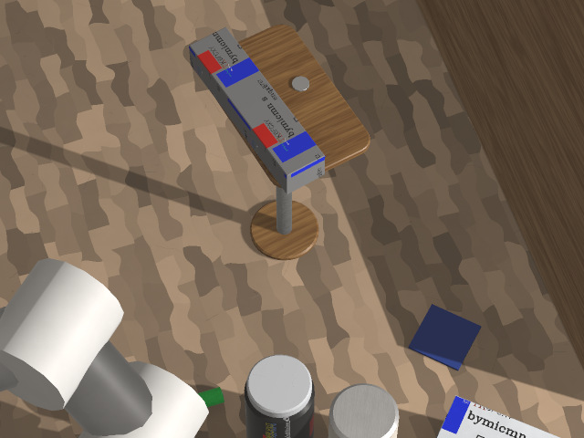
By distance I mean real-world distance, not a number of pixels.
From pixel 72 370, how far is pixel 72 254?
1.387ft

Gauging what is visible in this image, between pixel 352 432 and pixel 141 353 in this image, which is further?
pixel 141 353

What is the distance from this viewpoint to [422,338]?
6.833ft

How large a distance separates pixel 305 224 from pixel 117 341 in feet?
0.869

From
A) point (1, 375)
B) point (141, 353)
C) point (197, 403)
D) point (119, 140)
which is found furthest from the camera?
point (119, 140)

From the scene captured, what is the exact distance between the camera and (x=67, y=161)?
221.3cm

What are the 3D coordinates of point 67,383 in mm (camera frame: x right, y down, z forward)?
(-215, 158, 1738)

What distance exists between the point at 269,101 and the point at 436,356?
1.259 feet

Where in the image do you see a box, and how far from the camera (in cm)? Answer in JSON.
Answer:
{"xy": [257, 110], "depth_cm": 188.1}

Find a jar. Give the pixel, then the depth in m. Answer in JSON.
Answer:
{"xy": [279, 399], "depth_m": 1.892}

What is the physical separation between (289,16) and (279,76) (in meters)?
0.393

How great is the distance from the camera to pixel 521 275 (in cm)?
213.0

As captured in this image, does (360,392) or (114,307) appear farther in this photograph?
(360,392)

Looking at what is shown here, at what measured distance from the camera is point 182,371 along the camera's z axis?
206.5 centimetres

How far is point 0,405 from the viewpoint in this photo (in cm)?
204.3

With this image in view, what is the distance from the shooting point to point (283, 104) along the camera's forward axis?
74.23 inches

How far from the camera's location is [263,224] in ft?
7.078

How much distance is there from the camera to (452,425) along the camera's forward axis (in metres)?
1.953

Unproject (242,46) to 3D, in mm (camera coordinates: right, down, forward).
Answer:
(-54, -188, 1970)
